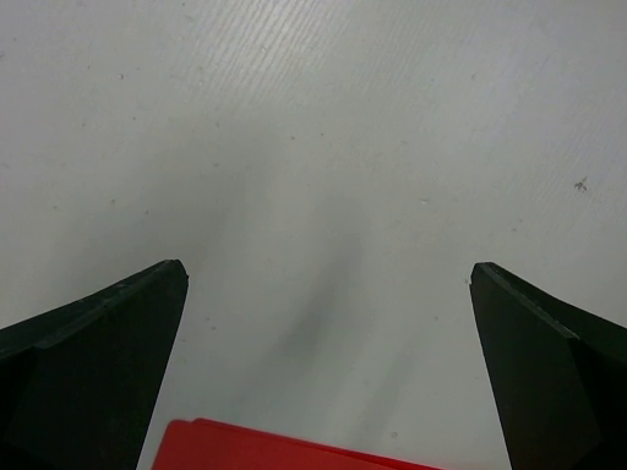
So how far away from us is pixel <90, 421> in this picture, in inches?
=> It's 3.9 inches away.
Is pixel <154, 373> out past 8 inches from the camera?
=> No.
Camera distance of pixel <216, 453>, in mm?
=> Maybe 301 millimetres.
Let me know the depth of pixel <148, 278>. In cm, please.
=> Around 12.8 centimetres.
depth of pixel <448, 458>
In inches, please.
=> It's roughly 13.1 inches from the lens.
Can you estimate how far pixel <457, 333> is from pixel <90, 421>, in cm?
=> Roughly 25.3 centimetres.
